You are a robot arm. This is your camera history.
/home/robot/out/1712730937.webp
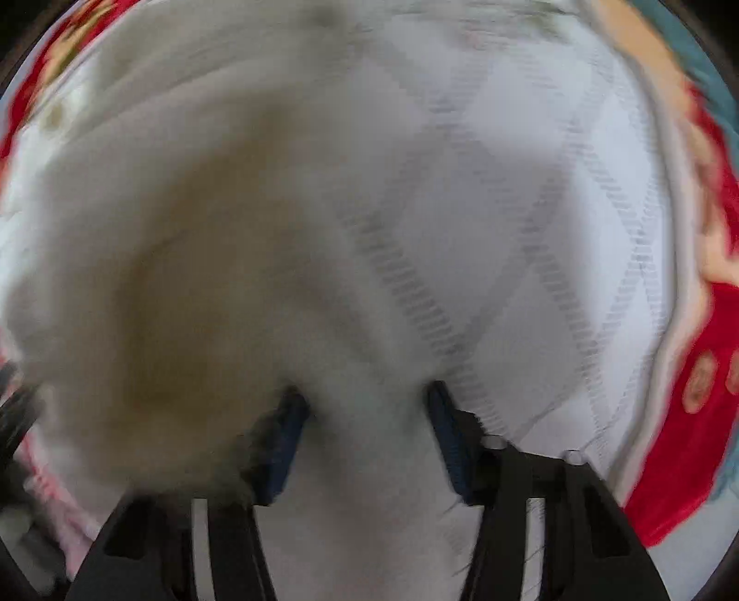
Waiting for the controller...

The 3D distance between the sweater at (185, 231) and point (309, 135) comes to 65 mm.
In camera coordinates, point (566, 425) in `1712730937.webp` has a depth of 112 mm.
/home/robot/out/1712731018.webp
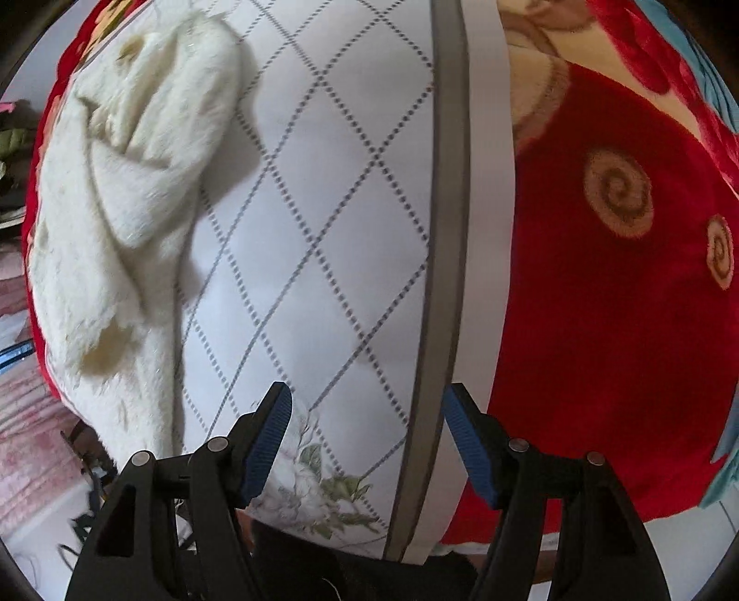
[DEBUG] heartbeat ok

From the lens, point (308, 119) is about 131 mm away.
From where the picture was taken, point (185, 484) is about 52 mm away.
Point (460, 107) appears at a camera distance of 108 mm.
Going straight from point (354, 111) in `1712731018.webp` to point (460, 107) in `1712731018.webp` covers 56 mm.
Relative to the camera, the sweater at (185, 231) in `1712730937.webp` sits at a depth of 100 mm.
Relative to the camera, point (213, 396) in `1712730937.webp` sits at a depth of 109 mm.
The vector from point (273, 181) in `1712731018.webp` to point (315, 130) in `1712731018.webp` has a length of 37 mm.
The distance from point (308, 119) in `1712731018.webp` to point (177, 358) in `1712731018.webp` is 191 mm.
